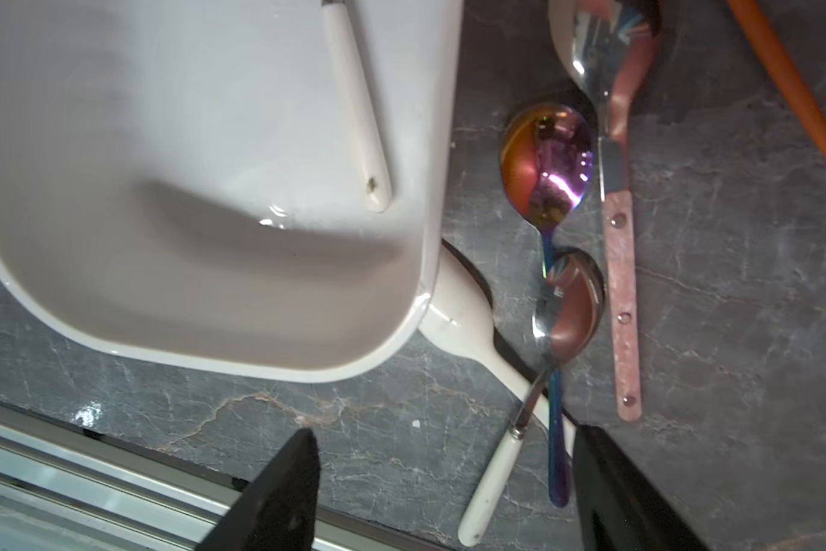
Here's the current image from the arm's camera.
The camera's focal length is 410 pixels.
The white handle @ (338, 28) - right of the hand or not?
no
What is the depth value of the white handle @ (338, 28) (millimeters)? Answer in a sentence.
Measured from the camera, the white handle @ (338, 28) is 161 mm away.
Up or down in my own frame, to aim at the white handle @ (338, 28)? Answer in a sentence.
To point straight at the white handle @ (338, 28), the robot's hand shifts in its camera picture up.
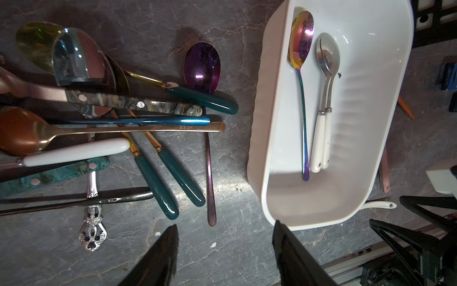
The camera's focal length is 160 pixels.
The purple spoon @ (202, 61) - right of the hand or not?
no
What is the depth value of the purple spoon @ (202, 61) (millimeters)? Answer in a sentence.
Measured from the camera, the purple spoon @ (202, 61) is 154 mm away.
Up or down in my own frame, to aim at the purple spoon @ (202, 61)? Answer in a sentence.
To point straight at the purple spoon @ (202, 61), the robot's hand shifts in its camera picture up.
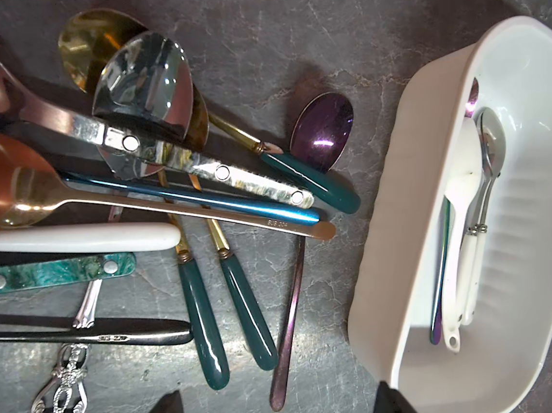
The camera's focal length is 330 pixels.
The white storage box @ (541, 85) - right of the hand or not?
yes
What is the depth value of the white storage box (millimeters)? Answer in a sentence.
Measured from the camera, the white storage box is 245 mm away.
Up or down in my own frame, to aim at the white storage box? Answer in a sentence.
To point straight at the white storage box, the robot's hand shifts in its camera picture up.
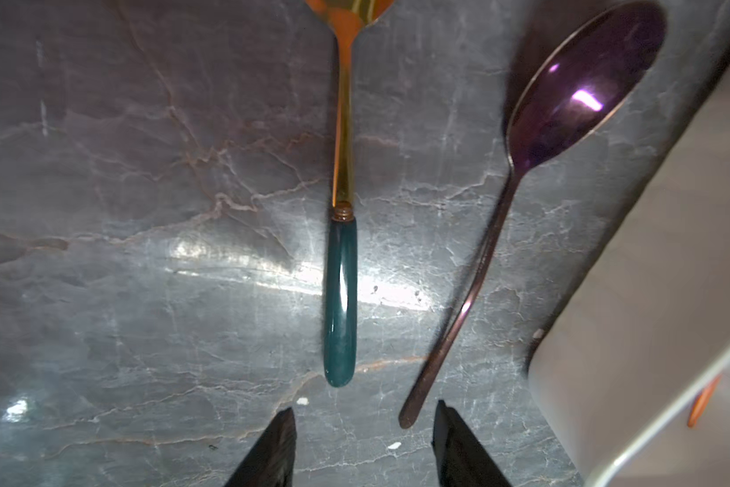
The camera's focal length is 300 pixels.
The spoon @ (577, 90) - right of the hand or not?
yes
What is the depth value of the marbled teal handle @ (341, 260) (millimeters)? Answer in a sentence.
Measured from the camera, the marbled teal handle is 120 mm away.
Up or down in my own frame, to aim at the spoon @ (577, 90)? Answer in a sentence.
To point straight at the spoon @ (577, 90), the robot's hand shifts in its camera picture up.
